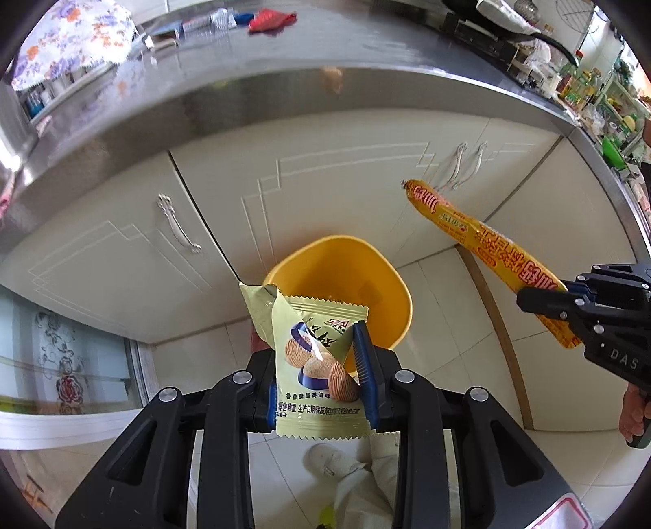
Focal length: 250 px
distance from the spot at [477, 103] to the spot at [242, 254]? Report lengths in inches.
Approximately 16.8 in
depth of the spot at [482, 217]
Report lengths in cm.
Approximately 73.5 cm
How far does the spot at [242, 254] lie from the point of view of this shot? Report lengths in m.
Approximately 0.415 m
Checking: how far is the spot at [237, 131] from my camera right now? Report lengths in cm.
Approximately 19.4 cm
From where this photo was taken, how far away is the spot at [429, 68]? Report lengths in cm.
Approximately 17.5 cm
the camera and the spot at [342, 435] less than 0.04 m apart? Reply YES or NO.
NO
